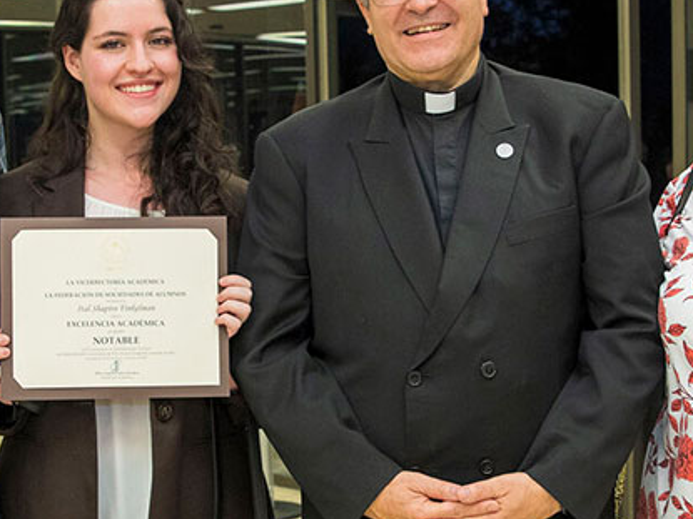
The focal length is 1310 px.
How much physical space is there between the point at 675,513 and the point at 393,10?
84 centimetres

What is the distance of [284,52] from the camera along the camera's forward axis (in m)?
5.84

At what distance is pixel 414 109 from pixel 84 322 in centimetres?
61

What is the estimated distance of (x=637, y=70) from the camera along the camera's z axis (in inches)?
184

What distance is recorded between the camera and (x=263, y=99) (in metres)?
5.94

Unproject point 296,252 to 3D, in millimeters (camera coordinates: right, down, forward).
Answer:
(-74, -10, 1937)

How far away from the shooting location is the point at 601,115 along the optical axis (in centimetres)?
191

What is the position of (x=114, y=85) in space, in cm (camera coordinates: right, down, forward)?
(-37, -28, 210)

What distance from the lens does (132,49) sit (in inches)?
82.7

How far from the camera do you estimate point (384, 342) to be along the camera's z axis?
1.86m

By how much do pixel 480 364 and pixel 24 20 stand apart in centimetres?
600

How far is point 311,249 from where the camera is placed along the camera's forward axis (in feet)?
6.32

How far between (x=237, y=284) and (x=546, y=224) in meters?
0.47

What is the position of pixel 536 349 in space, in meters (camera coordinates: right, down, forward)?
(0.27, 0.13, 1.85)

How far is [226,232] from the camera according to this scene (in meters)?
2.03

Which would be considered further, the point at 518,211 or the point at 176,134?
the point at 176,134

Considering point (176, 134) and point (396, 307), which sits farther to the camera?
point (176, 134)

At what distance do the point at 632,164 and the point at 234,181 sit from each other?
0.69 metres

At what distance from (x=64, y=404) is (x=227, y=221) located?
0.40 meters

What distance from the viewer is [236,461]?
2.15 meters
